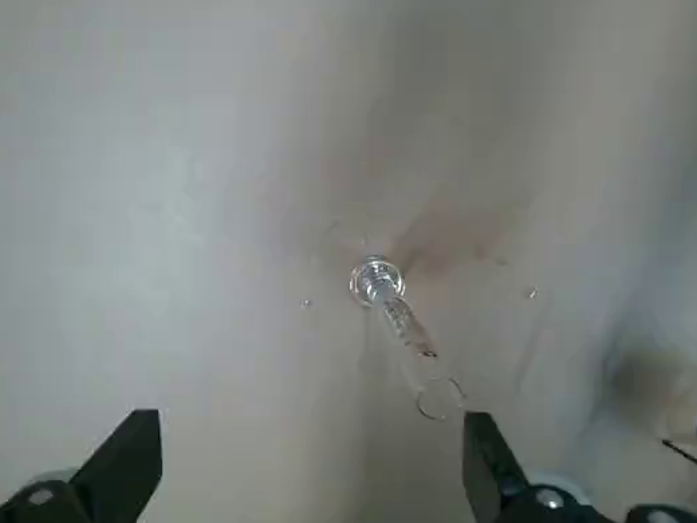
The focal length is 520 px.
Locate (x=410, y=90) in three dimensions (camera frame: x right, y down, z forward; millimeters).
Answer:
(62, -170, 514)

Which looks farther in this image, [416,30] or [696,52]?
[696,52]

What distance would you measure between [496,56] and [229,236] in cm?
32.4

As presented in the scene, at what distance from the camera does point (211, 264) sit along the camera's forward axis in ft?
1.765

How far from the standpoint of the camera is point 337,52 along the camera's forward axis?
49.6 centimetres

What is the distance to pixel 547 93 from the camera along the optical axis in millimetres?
530

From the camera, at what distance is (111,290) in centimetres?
53.3

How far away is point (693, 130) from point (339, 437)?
52.0 centimetres

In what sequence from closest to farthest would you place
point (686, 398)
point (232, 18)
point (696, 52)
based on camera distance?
point (232, 18)
point (696, 52)
point (686, 398)

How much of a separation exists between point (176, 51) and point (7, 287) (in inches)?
11.50

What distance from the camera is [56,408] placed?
0.561 m

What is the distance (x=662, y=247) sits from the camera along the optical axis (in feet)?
1.946

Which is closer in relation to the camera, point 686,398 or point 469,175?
point 469,175

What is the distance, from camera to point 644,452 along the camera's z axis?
668mm

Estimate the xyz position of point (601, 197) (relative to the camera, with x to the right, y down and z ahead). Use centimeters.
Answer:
(27.6, -7.0, 56.8)

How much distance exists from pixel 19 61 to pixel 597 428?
0.748m

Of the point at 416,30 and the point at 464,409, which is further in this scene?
the point at 464,409

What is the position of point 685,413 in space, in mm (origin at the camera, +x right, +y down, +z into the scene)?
(426, 192, 659)

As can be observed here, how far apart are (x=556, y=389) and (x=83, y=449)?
55.1cm

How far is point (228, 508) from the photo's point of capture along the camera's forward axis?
61.9 centimetres

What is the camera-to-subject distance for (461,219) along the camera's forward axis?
0.556m

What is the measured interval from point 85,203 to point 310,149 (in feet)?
0.749

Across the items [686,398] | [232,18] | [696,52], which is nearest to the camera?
[232,18]
